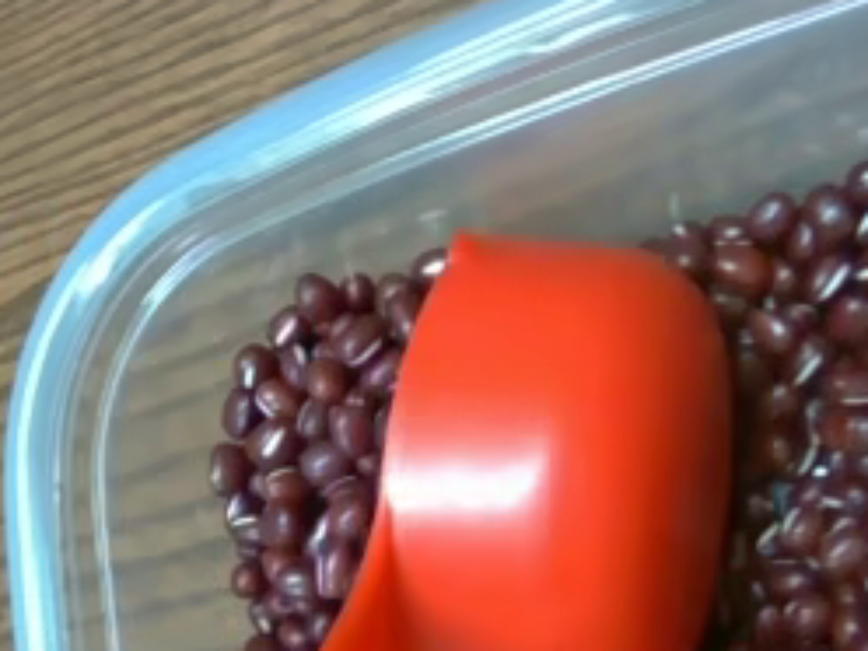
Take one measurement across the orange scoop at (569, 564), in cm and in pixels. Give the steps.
True size ≈ 4.3 cm
Opposite edges: (380, 504), (707, 608)
Apparent size = √((707 - 380)² + (608 - 504)²) = 343 px
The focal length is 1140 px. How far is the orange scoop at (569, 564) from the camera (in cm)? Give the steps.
Depth = focal length · true size / apparent size = 1140 · 4.3 / 343 = 14.3 cm
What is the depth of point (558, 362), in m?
0.131
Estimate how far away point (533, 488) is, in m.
0.127
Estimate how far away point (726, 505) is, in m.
0.144
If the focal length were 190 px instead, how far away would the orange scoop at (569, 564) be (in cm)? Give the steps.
Depth = focal length · true size / apparent size = 190 · 4.3 / 343 = 2.4 cm
